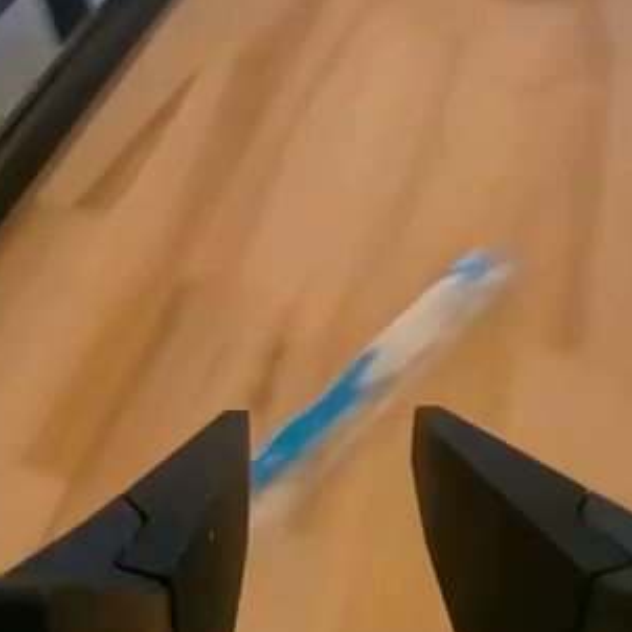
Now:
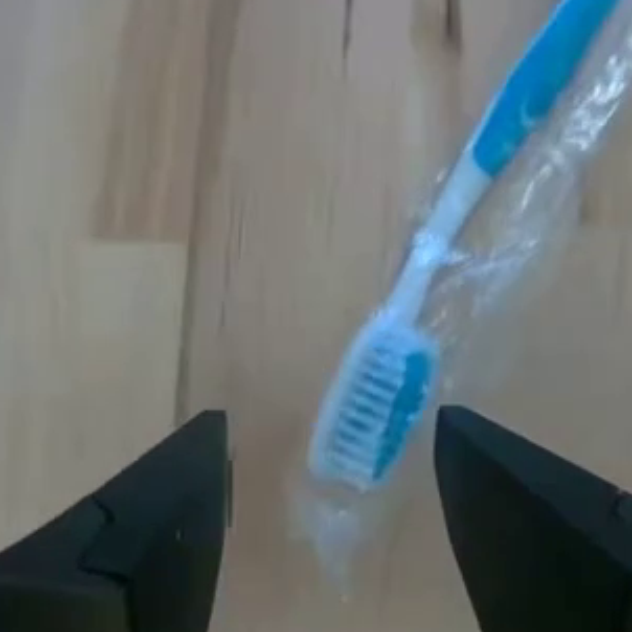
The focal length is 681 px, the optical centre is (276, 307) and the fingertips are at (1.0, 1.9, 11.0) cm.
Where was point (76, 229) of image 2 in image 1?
[10, 460]
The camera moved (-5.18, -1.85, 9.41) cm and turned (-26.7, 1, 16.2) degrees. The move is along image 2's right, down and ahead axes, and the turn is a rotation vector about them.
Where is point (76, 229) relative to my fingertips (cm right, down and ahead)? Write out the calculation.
Match in image 1: (10, 460)
Lens distortion: small
Without the rotation = (10, 460) rotated by (26.7, -1, -16.2) degrees = (9, 211)
Disparity in x = 9 - 76 = -67 px
Pixels from centre = 9 - 276 = -267 px
Depth = (focal length × move right - pixels from centre × move ahead) / disparity = (681 × (-5.18) - (-267) × 9.41) / (-67) = (-3527.58 - (-2512.47)) / (-67) = -1015.11 / (-67) = 15.2 cm
Right of the camera = (x - centre x) × depth / focal length = (76 - 276) × 15.2 / 681 = -4.5 cm
Down from the camera = (y - centre y) × depth / focal length = (229 - 307) × 15.2 / 681 = -1.7 cm
From the fingertips = (right, down, depth) - fingertips = (-4.5, -1.7, 15.2) - (1.0, 1.9, 11.0) = (-5.5, -3.6, 4.2) cm
Would closing now pinch that exact spot? no
